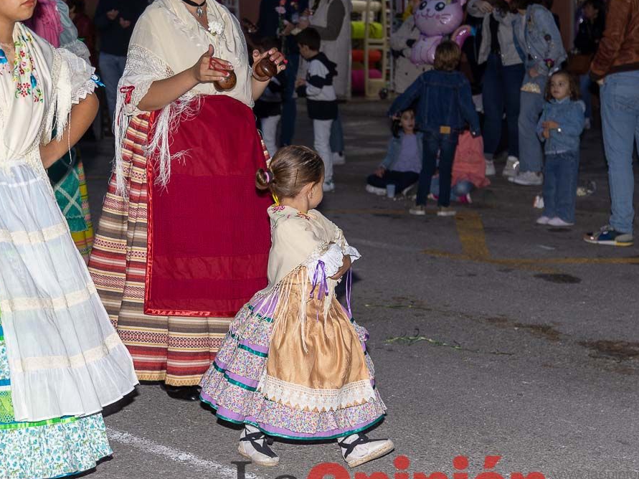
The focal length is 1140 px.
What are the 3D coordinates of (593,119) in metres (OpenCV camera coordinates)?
(3.89, -1.71, 16.31)

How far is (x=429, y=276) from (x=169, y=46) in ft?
11.1

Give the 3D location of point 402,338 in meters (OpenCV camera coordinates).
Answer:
(0.47, 0.56, 6.49)

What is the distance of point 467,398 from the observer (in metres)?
5.47

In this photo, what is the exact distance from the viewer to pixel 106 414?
5292mm

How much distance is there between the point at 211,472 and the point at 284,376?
0.49 meters

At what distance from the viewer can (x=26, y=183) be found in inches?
163

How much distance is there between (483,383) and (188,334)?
4.99 feet

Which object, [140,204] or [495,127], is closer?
[140,204]

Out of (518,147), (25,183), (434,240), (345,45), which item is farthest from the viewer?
(345,45)

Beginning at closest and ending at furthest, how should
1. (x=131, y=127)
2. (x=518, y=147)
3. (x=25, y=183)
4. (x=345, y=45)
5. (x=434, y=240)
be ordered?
(x=25, y=183) → (x=131, y=127) → (x=434, y=240) → (x=518, y=147) → (x=345, y=45)

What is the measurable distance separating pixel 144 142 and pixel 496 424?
2.03 meters

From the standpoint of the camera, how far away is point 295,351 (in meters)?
4.52

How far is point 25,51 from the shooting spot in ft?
13.6

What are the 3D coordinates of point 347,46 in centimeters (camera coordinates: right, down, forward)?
(46, -320, 1895)

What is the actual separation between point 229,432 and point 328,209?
571cm

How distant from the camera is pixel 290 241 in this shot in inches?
182

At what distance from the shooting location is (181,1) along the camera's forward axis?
5.17 metres

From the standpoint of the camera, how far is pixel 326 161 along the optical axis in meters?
11.4

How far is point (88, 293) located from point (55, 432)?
1.72 feet

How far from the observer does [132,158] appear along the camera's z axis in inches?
206

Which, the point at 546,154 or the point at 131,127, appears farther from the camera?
the point at 546,154

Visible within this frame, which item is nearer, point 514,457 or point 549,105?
point 514,457
